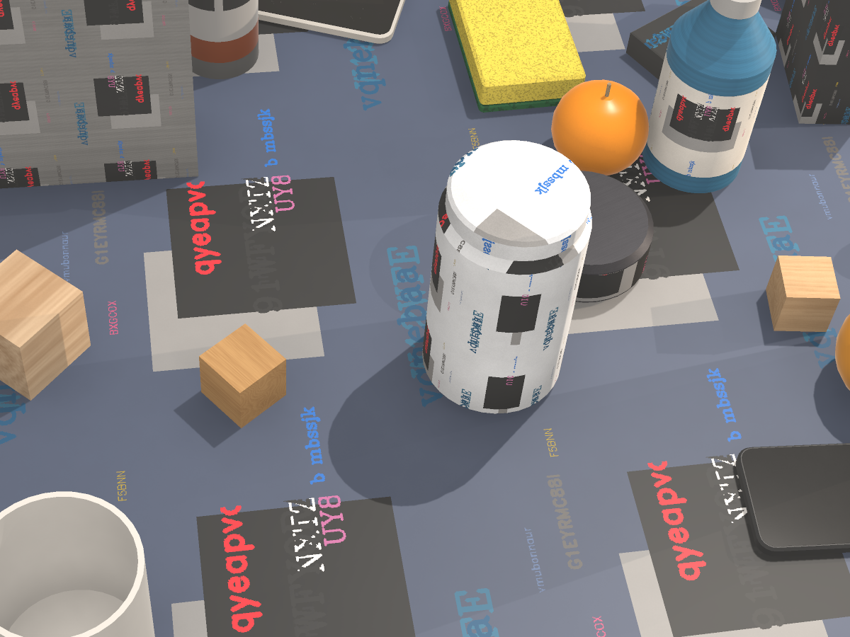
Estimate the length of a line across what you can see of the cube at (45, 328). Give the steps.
True span ~ 6.9 cm
Edge pixels: (45, 267), (45, 387)
Span in pixels = 387 - 267 = 120 px
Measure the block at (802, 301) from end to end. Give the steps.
True span ~ 4.5 cm
Edge pixels: (802, 330), (803, 256)
Span in pixels = sqrt((803 - 802)**2 + (330 - 256)**2) = 74 px
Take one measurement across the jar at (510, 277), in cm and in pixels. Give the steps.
True span ~ 8.0 cm
Edge pixels: (432, 260), (577, 292)
Span in pixels = sqrt((577 - 432)**2 + (292 - 260)**2) = 148 px
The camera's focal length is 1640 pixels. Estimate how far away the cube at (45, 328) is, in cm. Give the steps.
Depth = focal length * true span / span in pixels = 1640 * 6.9 / 120 = 94.3 cm
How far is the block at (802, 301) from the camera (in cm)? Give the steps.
Depth = focal length * true span / span in pixels = 1640 * 4.5 / 74 = 99.7 cm
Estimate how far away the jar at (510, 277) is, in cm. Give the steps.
Depth = focal length * true span / span in pixels = 1640 * 8.0 / 148 = 88.6 cm
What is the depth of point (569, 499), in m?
0.920
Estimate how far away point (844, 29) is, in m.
1.052
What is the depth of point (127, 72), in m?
0.972
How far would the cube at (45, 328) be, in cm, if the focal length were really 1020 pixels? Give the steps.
Depth = focal length * true span / span in pixels = 1020 * 6.9 / 120 = 58.6 cm
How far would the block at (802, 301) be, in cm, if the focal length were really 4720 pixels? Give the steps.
Depth = focal length * true span / span in pixels = 4720 * 4.5 / 74 = 287.0 cm
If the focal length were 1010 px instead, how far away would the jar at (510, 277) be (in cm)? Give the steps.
Depth = focal length * true span / span in pixels = 1010 * 8.0 / 148 = 54.6 cm
